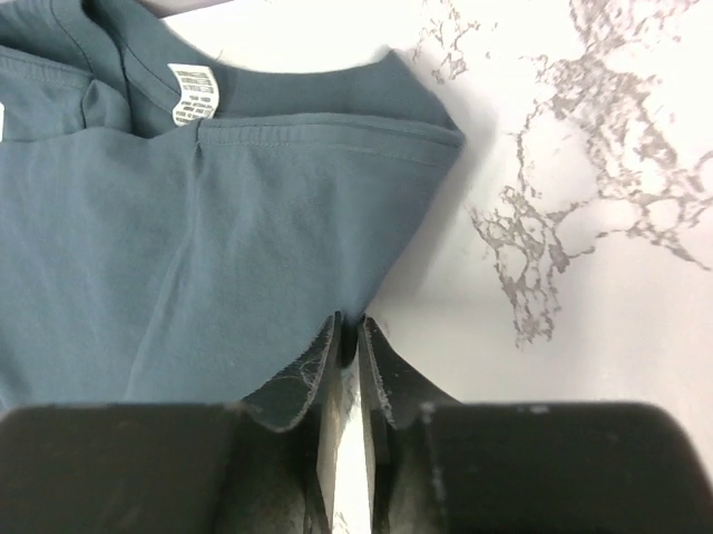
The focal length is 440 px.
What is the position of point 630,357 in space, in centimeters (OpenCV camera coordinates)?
(8.3, 2.7, 13.0)

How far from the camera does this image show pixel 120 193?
192 millimetres

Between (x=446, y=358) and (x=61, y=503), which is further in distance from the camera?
(x=446, y=358)

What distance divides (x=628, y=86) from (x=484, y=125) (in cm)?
4.4

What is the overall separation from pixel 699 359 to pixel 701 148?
2.40 inches

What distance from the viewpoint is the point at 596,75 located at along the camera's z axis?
135 mm

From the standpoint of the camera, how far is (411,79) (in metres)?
0.156

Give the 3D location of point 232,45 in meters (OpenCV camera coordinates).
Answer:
(-0.055, -0.100, 0.194)

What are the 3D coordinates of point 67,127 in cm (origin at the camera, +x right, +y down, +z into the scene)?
(-14.4, -7.1, 21.6)

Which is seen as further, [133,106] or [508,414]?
[133,106]

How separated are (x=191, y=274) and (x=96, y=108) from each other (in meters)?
0.101

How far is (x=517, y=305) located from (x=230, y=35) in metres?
0.169

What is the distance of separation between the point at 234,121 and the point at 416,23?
8.0cm

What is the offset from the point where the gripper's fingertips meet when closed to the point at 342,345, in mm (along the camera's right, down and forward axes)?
(-2, 7, 8)

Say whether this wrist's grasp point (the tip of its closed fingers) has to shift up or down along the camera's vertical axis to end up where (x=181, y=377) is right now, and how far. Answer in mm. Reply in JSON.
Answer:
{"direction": "down", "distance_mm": 24}

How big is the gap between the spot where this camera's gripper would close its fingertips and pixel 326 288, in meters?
0.020

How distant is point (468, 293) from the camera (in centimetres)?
15.0

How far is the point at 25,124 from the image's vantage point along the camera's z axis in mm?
230

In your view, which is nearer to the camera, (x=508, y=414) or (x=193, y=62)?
(x=508, y=414)

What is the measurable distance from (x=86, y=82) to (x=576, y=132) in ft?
0.709

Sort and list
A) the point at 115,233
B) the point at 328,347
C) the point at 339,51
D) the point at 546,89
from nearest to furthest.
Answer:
1. the point at 328,347
2. the point at 546,89
3. the point at 339,51
4. the point at 115,233

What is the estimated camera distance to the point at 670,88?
128 millimetres

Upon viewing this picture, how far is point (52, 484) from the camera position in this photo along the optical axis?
3.0cm

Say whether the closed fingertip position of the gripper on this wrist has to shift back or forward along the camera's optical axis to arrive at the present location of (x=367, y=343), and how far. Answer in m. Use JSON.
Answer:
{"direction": "back", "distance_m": 0.025}

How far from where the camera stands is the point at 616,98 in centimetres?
13.3

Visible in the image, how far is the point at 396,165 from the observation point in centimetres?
14.8

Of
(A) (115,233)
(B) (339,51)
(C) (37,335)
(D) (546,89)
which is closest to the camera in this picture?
(D) (546,89)
